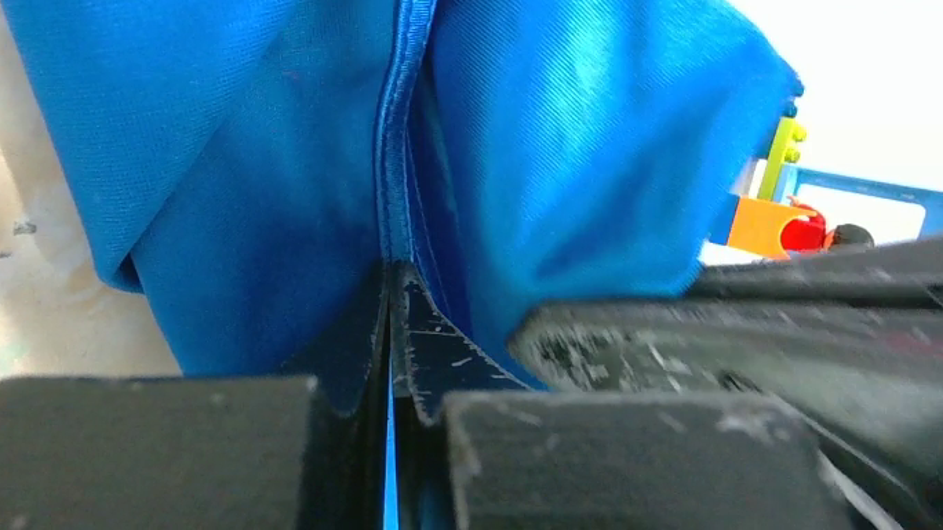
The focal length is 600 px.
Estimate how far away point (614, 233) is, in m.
0.110
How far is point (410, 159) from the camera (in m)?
0.125
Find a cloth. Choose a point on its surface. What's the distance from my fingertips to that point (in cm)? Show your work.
Where the fingertips would meet: pixel (391, 276), depth ≈ 14.9 cm
Cloth: pixel (375, 64), depth ≈ 11.4 cm
Forward = object depth − fingertip depth = 11.4 − 14.9 = -3.5 cm
Right of the fingertips ≈ -0.3 cm
Down from the fingertips ≈ -4.5 cm
Straight-line distance = √(forward² + right² + down²) = √((-3.5)² + (-0.3)² + (-4.5)²) = 5.7 cm
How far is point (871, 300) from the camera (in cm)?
9.6
